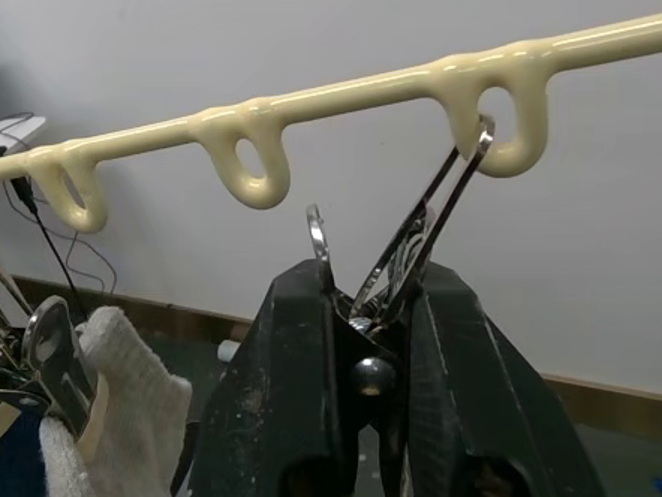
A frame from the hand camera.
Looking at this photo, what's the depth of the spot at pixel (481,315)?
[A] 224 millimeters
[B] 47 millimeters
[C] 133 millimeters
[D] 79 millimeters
D
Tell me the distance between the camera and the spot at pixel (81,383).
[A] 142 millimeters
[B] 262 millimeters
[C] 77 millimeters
A
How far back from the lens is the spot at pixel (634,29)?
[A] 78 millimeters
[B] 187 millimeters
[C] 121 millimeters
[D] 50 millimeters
A
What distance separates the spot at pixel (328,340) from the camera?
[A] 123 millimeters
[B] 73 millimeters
B
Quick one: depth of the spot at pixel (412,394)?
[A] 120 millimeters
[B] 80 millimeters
B
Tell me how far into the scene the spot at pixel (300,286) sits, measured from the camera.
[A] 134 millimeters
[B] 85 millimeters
B
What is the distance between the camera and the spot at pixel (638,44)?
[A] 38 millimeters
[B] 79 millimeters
B
